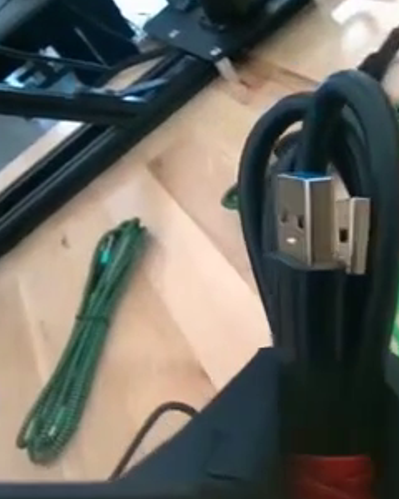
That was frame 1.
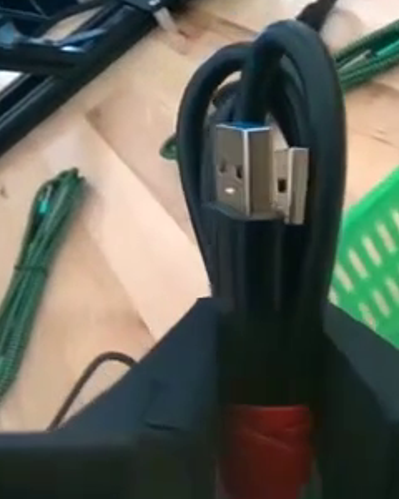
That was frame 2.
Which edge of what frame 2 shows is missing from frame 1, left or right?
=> right
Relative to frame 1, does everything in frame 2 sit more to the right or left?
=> left
